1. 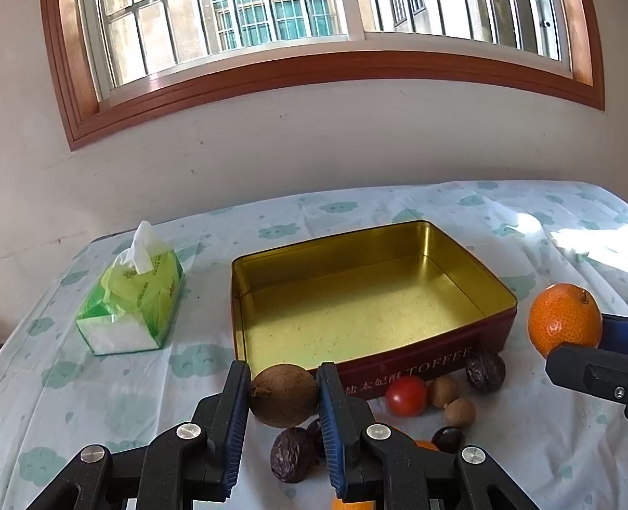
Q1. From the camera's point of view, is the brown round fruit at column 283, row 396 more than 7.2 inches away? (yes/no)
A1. No

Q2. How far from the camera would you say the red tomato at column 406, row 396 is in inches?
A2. About 7.9 inches

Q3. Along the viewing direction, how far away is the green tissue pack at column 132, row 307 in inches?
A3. About 10.8 inches

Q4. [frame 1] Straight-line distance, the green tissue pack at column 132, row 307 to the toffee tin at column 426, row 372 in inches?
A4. About 10.8 inches

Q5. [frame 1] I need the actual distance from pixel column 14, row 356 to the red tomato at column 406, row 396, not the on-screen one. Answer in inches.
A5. About 19.4 inches

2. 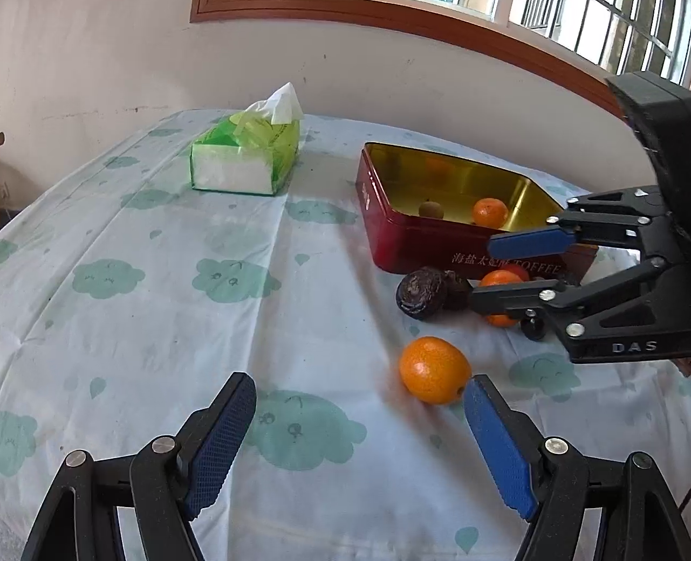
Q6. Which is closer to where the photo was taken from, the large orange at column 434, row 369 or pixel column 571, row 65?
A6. The large orange at column 434, row 369

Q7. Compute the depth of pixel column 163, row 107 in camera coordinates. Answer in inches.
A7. About 29.2 inches

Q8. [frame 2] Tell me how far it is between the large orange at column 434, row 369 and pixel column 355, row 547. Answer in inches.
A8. About 3.8 inches

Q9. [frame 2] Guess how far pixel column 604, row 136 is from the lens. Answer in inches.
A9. About 24.4 inches

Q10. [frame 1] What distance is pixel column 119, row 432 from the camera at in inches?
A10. About 8.0 inches

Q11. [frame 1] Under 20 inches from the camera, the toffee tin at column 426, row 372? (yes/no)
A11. Yes

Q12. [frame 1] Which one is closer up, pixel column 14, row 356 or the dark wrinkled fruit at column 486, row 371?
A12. The dark wrinkled fruit at column 486, row 371

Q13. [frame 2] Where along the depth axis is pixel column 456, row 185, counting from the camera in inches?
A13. About 15.8 inches

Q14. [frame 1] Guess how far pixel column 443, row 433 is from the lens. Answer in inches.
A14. About 6.7 inches

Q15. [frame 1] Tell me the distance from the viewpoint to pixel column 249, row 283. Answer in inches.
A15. About 14.0 inches

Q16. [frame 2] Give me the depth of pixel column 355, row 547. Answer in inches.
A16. About 4.3 inches

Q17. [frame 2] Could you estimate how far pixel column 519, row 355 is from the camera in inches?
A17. About 8.3 inches

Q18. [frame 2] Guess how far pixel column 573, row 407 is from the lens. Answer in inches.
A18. About 7.0 inches

